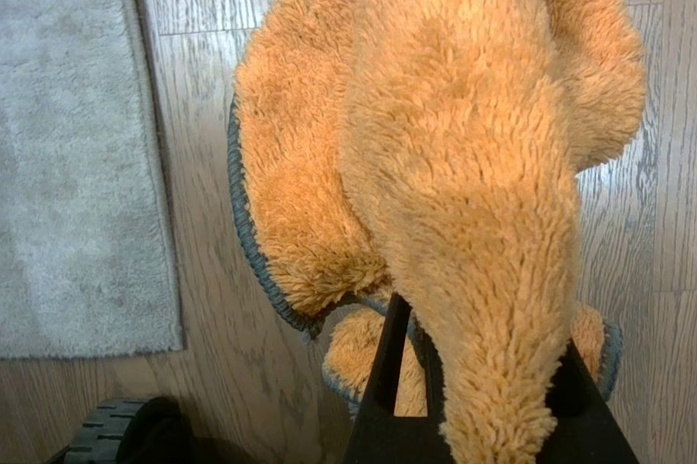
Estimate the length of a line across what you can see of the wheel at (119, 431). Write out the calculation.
True size ≈ 11.6 cm
Endpoints: (79, 431), (187, 431)
Size in the image = 187 − 79 = 108 px
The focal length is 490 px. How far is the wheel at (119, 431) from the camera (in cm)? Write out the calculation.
Distance from the camera = focal length × true size / size in the image = 490 × 11.6 / 108 = 52.6 cm
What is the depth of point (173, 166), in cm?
53.0
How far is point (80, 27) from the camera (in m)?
0.495
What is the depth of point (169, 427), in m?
0.547
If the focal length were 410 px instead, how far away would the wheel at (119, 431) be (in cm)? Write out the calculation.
Distance from the camera = focal length × true size / size in the image = 410 × 11.6 / 108 = 44.0 cm
